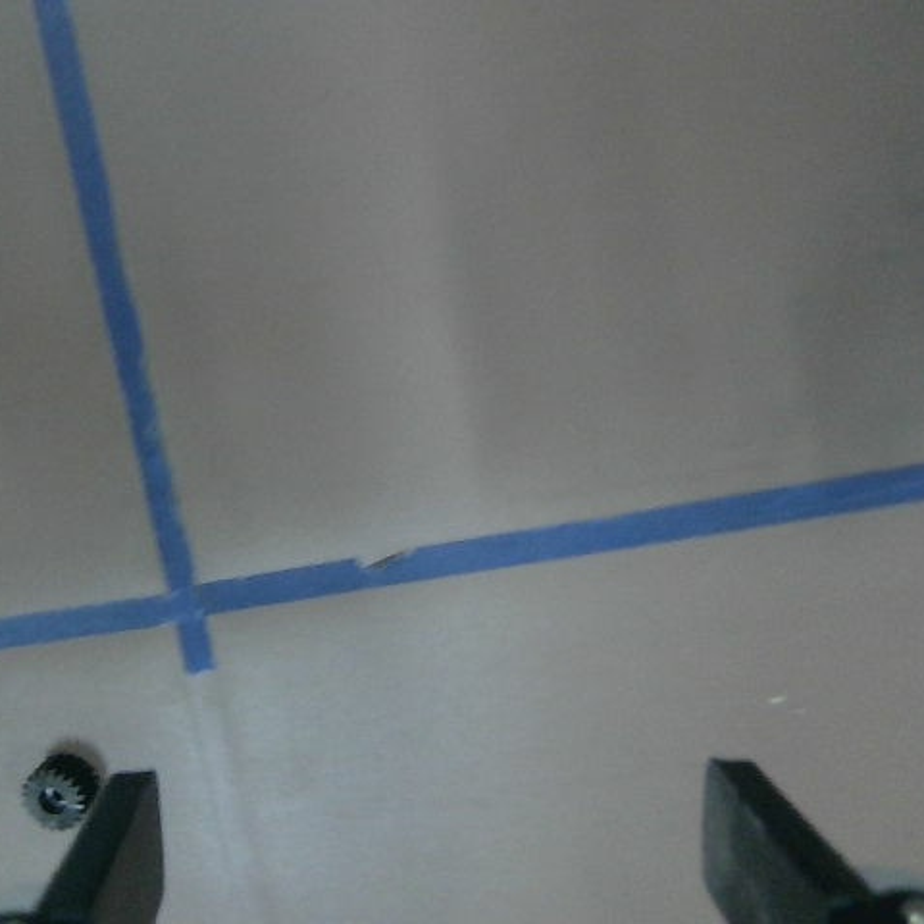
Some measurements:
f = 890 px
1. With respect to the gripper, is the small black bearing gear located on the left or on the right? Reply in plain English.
Left for the small black bearing gear.
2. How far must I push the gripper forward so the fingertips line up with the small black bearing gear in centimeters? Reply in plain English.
Something like 12 centimetres.
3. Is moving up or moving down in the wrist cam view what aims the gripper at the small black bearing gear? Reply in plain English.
Looks like down.
